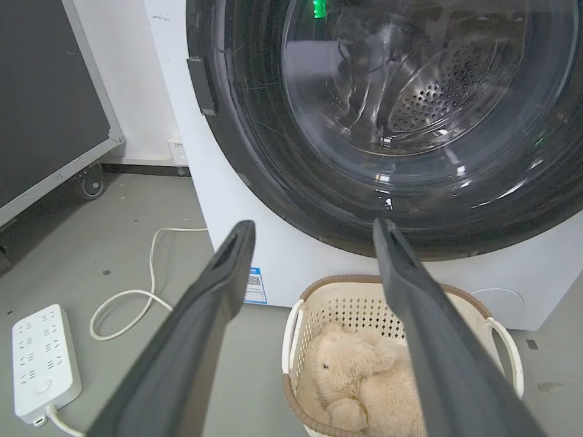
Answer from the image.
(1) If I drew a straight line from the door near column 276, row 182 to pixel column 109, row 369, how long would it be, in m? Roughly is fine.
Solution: 0.50 metres or so.
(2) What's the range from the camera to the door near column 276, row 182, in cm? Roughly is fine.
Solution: Around 38 centimetres.
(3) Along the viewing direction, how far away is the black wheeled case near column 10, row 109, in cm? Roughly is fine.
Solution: 77 centimetres from the camera.
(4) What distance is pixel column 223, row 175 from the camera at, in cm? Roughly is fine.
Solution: Pixel column 223, row 175 sits about 44 centimetres away.
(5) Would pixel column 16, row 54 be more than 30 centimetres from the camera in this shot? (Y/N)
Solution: Y
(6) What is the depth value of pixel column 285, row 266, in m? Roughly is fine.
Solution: Close to 0.53 metres.
